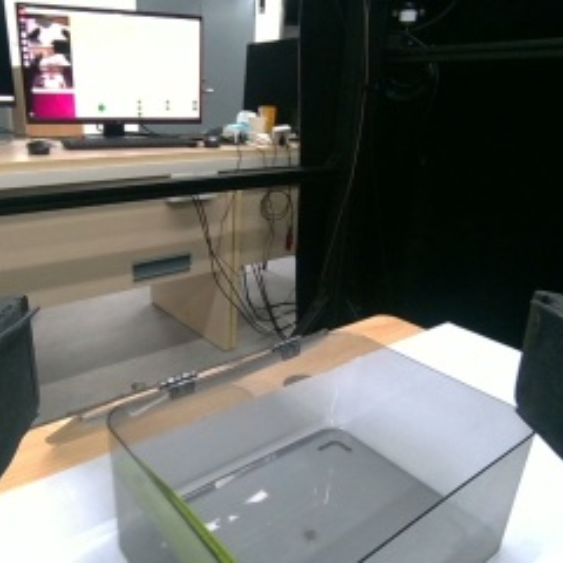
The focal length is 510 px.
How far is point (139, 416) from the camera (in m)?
0.338
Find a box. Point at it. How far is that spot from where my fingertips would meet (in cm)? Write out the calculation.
Where the fingertips would meet: pixel (265, 315), depth: about 11.4 cm
Box: pixel (357, 465), depth: about 42.0 cm
Forward = object depth - fingertip depth = 42.0 - 11.4 = 30.6 cm
Right of the fingertips: about 10.3 cm
Down from the fingertips: about 14.5 cm
Straight-line distance = sqrt(forward^2 + right^2 + down^2) = sqrt(30.6^2 + 10.3^2 + 14.5^2) = 35.4 cm
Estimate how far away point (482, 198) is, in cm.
138.6
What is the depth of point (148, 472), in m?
0.268
